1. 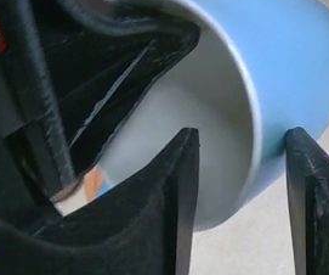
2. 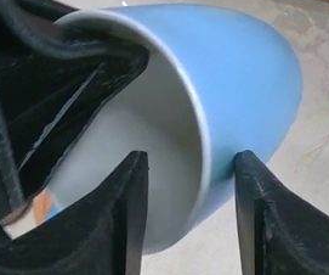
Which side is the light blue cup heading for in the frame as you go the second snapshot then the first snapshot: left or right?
right
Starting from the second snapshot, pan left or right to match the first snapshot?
left
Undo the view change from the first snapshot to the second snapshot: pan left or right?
left
